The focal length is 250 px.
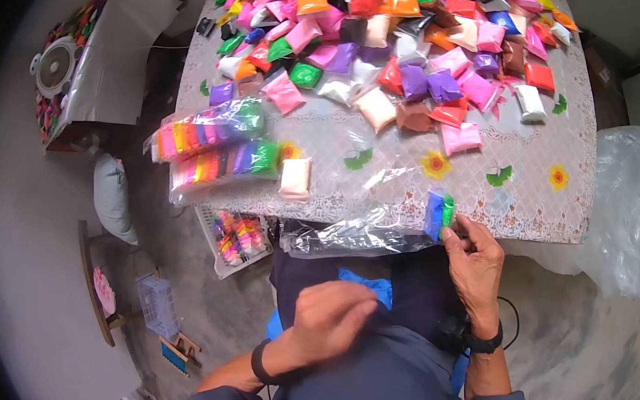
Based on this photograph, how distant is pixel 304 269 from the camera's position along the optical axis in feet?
1.601

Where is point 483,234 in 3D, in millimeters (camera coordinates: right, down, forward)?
(210, 44, 276)

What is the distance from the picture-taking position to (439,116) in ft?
1.082

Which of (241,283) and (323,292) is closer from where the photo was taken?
(323,292)

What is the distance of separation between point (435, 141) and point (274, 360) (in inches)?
15.52

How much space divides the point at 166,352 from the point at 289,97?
176.8 centimetres

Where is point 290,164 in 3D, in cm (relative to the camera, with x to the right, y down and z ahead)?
(-4.9, -5.9, 41.3)

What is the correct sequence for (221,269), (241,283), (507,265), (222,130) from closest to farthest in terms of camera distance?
(222,130) < (507,265) < (221,269) < (241,283)

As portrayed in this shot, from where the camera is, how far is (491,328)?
0.786 ft

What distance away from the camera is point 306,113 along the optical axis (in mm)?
419

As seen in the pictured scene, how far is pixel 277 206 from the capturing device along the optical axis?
1.469 feet

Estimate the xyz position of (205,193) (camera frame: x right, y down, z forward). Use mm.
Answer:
(-246, -16, 498)

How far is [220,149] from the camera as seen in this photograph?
0.442 meters

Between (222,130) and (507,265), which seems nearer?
(222,130)

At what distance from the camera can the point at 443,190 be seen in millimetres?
354

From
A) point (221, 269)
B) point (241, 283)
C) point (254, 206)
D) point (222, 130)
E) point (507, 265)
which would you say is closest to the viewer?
point (222, 130)

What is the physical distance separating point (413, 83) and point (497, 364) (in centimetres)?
43.2

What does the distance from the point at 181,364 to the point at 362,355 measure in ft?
5.154

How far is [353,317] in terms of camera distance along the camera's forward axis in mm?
252

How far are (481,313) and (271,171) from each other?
1.251ft

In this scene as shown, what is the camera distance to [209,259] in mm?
1283

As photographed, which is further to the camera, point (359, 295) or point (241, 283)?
point (241, 283)

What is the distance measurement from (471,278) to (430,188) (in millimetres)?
157
